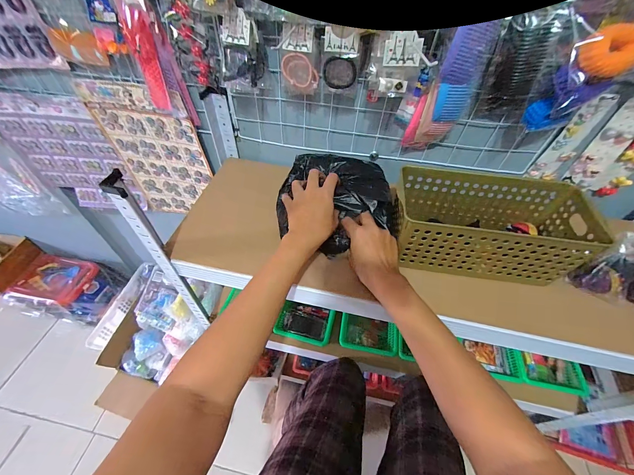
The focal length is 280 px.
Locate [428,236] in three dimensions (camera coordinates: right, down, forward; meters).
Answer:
(0.160, -0.001, 0.403)

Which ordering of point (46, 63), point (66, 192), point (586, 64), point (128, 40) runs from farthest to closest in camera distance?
point (66, 192)
point (46, 63)
point (128, 40)
point (586, 64)

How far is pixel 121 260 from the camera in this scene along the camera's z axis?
109.2 cm

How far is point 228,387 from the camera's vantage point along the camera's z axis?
29.7cm

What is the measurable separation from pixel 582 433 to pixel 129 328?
57.46 inches

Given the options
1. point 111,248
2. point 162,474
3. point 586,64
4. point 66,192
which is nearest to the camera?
point 162,474

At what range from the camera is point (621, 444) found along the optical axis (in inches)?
35.00

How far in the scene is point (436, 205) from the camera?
499 mm

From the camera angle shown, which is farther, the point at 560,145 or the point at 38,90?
the point at 38,90

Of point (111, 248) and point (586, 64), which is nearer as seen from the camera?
point (586, 64)

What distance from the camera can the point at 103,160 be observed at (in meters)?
0.74

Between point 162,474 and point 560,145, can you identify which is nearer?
point 162,474

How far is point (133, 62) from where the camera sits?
525 mm

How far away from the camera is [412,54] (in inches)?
14.74

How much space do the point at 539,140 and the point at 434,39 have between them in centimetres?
29.2

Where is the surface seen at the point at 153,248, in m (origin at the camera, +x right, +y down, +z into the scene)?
(-0.262, 0.018, 0.449)

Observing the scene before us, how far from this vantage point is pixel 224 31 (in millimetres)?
434

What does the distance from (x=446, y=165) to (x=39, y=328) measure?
154.6 centimetres

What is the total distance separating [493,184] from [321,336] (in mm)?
470

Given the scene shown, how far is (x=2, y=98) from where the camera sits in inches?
24.70

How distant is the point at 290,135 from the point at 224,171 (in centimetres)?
16.7

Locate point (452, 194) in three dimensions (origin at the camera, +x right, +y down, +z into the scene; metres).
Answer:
(0.233, -0.074, 0.482)

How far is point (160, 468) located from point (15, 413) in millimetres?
1243
